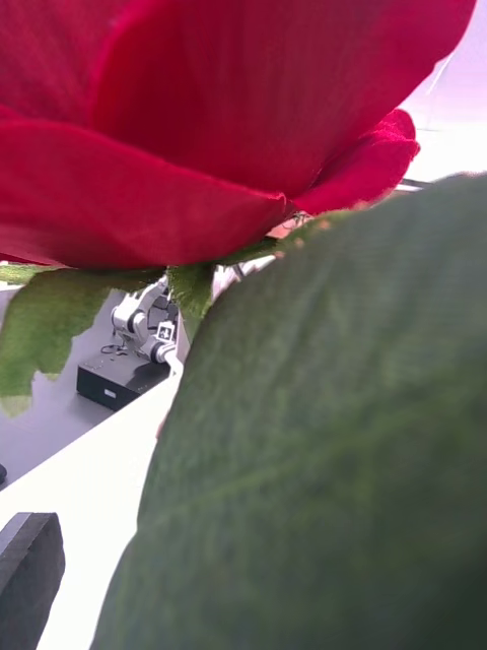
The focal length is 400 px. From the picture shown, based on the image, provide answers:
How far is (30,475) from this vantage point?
64.7 centimetres

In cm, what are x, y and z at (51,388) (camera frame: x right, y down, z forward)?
(-116.8, 38.9, 243.7)

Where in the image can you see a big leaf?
(336, 447)

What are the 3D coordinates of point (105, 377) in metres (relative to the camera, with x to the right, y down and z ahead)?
(-0.795, 0.304, 2.321)

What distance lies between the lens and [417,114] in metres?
4.43

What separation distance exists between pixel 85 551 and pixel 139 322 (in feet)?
5.87

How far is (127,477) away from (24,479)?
161 mm

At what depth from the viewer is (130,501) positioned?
638mm

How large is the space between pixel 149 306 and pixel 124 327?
0.633 ft

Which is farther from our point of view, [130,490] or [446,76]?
[446,76]

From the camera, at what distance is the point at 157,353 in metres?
2.49

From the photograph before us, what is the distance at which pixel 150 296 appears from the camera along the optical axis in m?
2.30

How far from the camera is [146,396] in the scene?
3.247ft

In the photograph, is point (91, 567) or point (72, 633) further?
point (91, 567)

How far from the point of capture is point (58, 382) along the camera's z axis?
8.322 ft

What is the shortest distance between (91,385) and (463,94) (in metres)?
4.18

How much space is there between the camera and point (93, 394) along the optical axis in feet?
7.80
